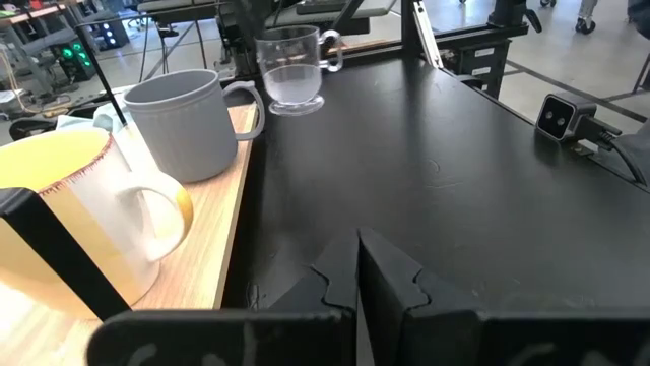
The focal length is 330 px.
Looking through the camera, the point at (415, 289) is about 6.5 centimeters away.
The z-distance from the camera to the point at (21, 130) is 59.6 centimeters.
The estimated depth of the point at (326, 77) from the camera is 65.5 centimeters.
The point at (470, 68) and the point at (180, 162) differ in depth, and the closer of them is the point at (180, 162).
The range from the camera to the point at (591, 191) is 31.2 centimeters.
